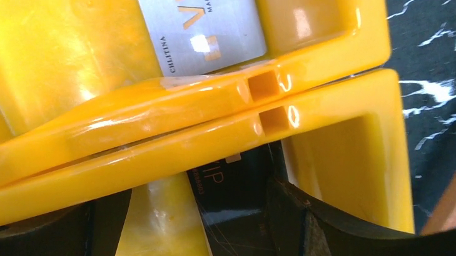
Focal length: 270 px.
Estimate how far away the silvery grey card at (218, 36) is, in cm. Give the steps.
Physical span ≈ 5.7 cm
Opposite edges: (150, 36), (263, 36)
Span in pixels = 263 - 150 = 113 px
Depth = focal length * physical span / span in pixels = 270 * 5.7 / 113 = 13.6 cm
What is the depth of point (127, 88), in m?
0.13
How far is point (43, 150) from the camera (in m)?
0.07
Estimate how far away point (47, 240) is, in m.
0.07
